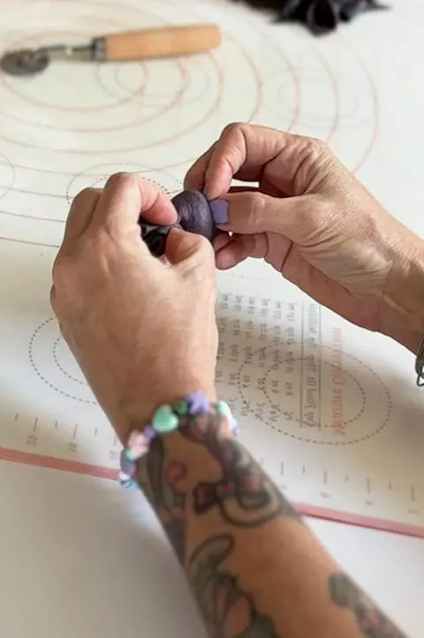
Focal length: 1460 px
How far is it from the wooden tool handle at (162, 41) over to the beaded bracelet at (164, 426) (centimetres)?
approx. 49.1 centimetres
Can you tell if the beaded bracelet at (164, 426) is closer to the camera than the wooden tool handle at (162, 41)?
yes
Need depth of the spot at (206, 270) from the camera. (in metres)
approx. 0.834 metres
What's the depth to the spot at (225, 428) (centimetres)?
approx. 77.3 centimetres
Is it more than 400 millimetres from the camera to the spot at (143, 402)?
yes
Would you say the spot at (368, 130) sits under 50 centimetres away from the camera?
no
